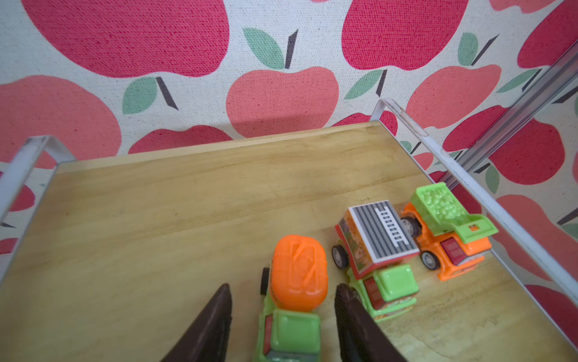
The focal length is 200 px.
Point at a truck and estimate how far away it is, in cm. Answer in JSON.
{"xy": [450, 233], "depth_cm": 11.6}
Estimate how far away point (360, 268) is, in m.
0.10
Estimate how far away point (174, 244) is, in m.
0.12
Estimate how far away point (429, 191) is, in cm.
13.1
